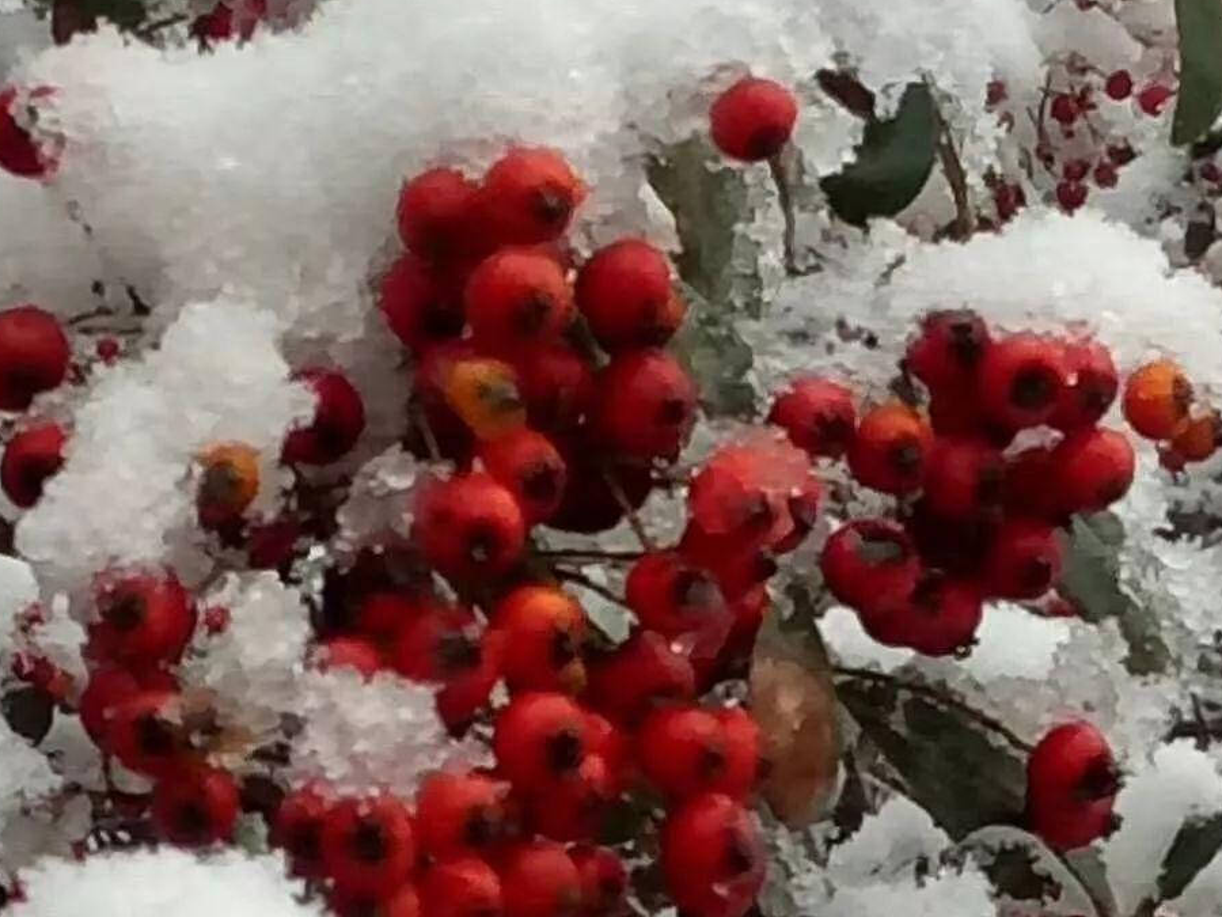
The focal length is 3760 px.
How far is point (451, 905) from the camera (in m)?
0.23
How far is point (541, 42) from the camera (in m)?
0.24
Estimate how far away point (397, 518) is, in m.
0.23
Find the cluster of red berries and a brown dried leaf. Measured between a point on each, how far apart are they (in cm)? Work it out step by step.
Cluster of red berries: pixel (964, 474), depth ≈ 25.9 cm
Brown dried leaf: pixel (794, 732), depth ≈ 24.9 cm
Gap across the image ≈ 2.1 cm
Depth gap = 25.9 - 24.9 = 1.0 cm
Total distance = √(gap across the image² + depth gap²) = √(2.1² + 1.0²) = 2.3 cm
